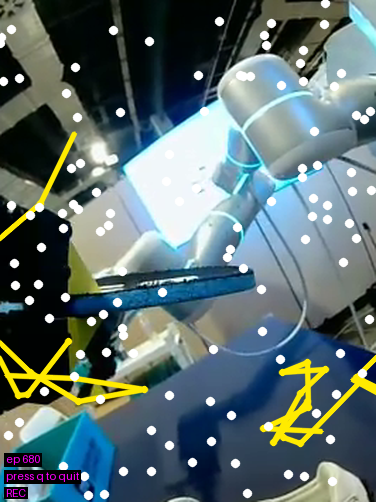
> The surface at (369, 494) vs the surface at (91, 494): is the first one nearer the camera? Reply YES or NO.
YES
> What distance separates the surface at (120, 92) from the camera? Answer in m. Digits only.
4.39
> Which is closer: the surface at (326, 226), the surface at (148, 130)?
surface at (326, 226)
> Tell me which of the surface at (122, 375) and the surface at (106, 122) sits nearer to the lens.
surface at (122, 375)
